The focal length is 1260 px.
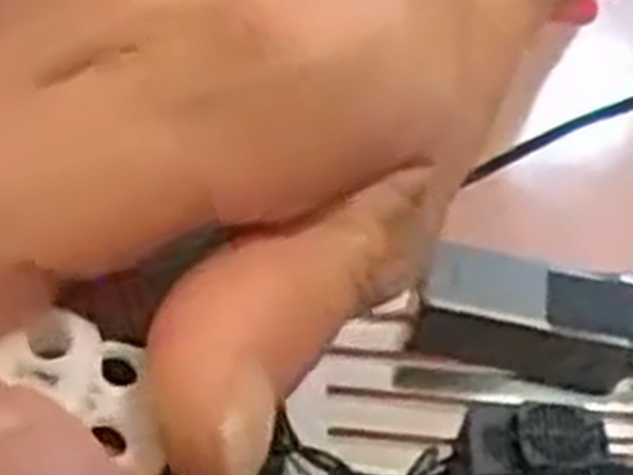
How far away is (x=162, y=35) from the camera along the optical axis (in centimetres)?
16.0

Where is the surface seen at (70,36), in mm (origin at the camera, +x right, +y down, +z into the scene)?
(-32, -27, 164)

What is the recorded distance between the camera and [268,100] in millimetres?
156

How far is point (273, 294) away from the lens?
16.2 cm

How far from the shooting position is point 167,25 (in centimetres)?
16.1

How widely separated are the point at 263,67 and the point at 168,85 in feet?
0.04

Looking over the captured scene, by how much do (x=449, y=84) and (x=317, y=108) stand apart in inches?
1.16

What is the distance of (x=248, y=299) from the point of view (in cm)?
16.0

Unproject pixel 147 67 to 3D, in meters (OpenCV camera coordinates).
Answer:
(-0.021, -0.022, 0.159)

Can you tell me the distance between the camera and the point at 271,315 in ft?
0.53

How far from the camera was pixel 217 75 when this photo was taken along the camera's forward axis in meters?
0.16

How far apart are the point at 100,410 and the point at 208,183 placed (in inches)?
1.23

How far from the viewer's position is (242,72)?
0.513 feet

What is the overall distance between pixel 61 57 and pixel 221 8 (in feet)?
0.07

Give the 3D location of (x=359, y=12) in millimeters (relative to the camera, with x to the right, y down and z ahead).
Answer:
(6, -30, 169)

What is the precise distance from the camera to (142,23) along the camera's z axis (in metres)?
0.16
